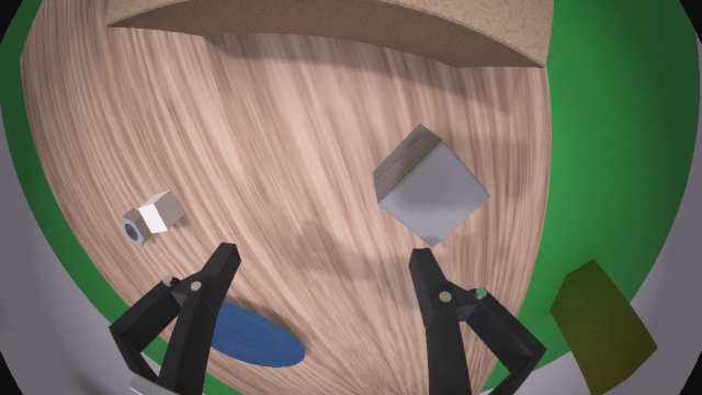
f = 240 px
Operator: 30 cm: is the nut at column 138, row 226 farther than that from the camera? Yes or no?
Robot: no
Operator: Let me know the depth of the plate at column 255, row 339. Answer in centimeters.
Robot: 25.6 cm
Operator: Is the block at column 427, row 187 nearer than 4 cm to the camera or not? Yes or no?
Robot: no
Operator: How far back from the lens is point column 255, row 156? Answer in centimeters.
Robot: 14.7 cm
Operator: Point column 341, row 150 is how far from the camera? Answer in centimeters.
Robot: 14.5 cm
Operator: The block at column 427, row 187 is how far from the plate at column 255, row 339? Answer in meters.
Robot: 0.291 m
